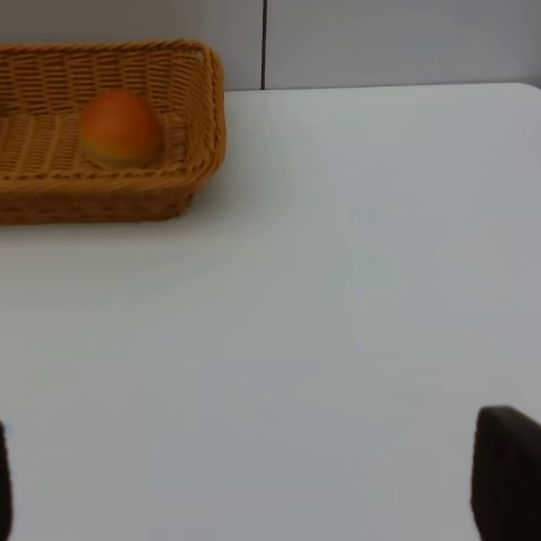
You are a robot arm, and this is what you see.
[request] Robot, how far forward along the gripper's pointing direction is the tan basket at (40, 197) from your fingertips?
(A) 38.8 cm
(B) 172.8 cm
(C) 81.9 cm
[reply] A
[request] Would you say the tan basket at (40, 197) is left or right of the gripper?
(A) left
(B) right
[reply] A
